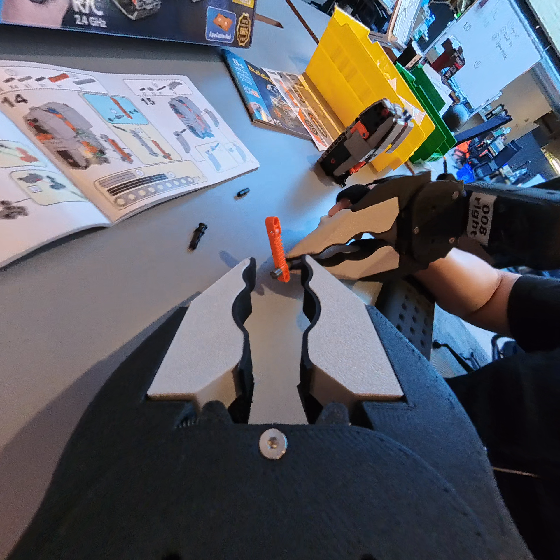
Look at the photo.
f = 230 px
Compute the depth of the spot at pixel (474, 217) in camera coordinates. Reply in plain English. Roughly 195 mm.
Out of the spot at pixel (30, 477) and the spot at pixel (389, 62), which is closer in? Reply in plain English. The spot at pixel (30, 477) is the nearer one.
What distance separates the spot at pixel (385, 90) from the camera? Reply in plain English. Close to 436 mm.
